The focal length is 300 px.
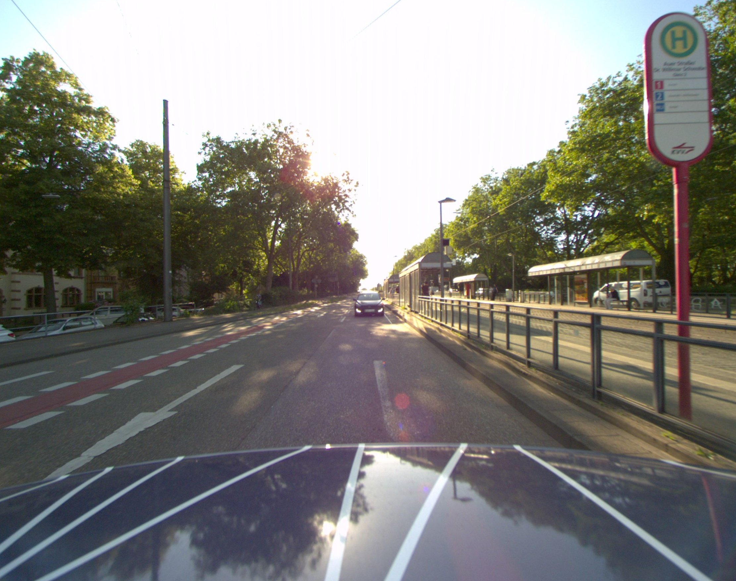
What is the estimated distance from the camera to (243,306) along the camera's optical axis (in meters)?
25.6

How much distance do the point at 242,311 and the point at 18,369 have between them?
17329 millimetres

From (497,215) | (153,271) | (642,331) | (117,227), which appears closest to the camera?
(642,331)

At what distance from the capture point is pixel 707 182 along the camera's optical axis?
20368 mm

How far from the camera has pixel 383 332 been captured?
38.4 feet

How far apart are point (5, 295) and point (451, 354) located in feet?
136

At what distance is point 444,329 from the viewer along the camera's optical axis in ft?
34.6

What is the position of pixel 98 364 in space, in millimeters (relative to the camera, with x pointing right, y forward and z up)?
(-6899, 7557, -1905)

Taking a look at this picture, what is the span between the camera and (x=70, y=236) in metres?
17.9

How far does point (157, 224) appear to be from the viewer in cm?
2145

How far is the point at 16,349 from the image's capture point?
29.8 ft

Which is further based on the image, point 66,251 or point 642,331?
point 66,251

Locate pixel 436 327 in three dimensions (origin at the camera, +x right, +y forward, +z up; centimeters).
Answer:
(252, 1114, -136)

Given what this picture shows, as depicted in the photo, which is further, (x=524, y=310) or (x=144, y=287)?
(x=144, y=287)

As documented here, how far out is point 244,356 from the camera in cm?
808

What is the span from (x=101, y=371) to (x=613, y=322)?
61.3 ft

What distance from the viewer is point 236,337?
453 inches

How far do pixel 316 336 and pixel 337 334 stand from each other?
0.90 metres

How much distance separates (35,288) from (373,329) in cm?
3824

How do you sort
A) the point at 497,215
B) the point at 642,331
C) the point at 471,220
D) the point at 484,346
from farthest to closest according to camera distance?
the point at 471,220 → the point at 497,215 → the point at 642,331 → the point at 484,346

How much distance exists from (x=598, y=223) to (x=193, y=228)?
36566mm

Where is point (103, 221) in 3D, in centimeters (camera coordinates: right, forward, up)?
(-2112, 2372, 547)

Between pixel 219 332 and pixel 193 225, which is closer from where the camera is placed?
pixel 219 332
